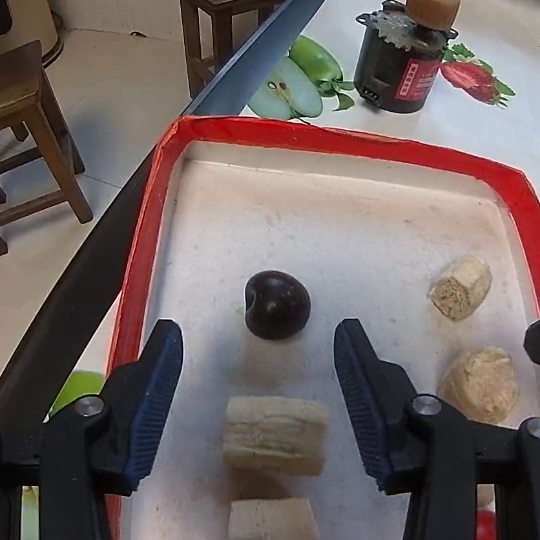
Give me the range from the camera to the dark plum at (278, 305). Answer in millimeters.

148 mm.

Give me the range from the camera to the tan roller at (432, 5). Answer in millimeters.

197 mm.

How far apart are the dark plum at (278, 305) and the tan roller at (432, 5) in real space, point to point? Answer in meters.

It's about 0.197 m.

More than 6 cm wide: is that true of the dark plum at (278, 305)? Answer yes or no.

No.

